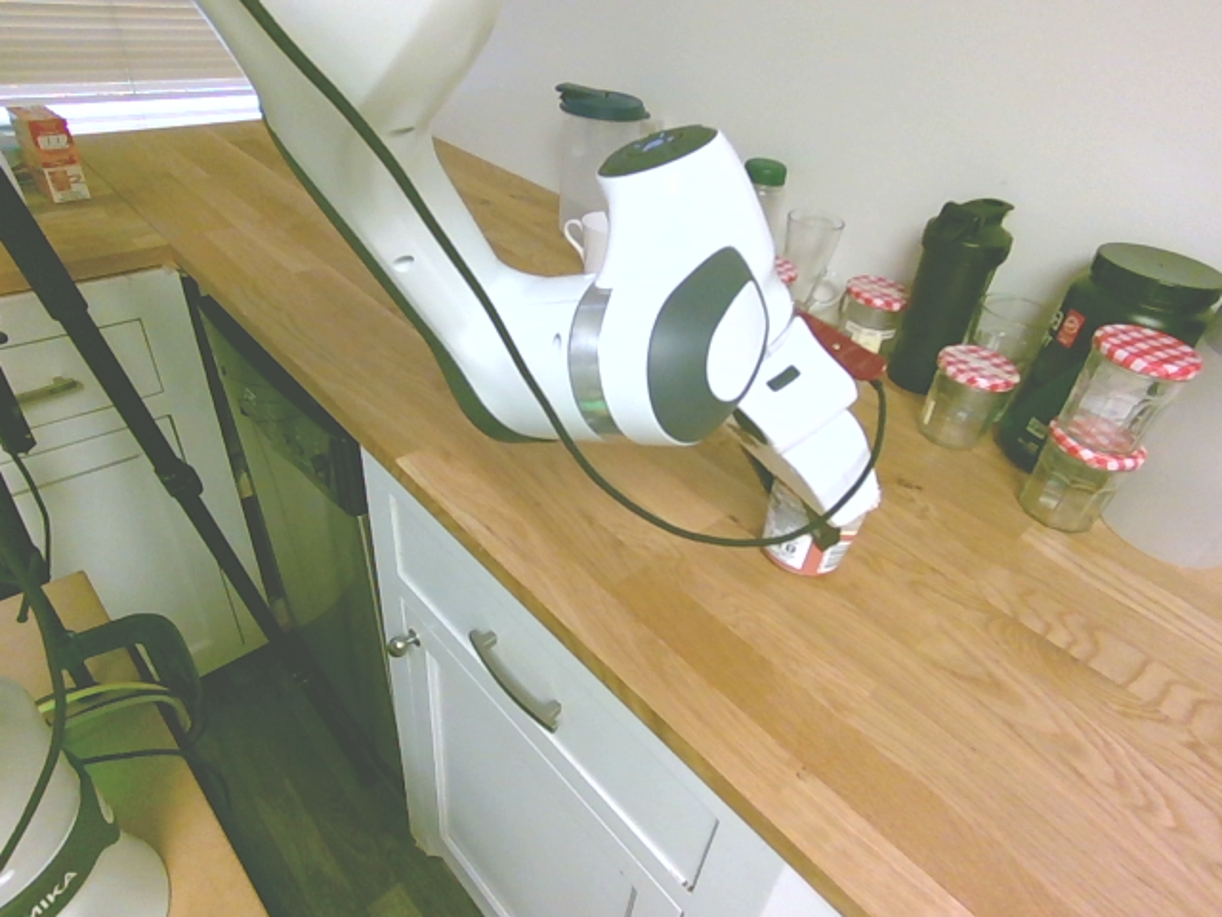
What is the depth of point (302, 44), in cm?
23.9
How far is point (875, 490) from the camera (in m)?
0.48
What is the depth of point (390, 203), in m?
0.34
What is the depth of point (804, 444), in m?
0.46
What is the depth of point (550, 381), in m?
0.40
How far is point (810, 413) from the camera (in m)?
0.45
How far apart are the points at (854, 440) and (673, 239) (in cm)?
17.2
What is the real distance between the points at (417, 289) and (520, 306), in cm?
5.9
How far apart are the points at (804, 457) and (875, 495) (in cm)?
6.2
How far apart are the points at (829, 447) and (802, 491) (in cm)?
6.2
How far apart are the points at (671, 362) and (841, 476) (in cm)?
16.4
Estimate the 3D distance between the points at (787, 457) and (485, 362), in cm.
19.0
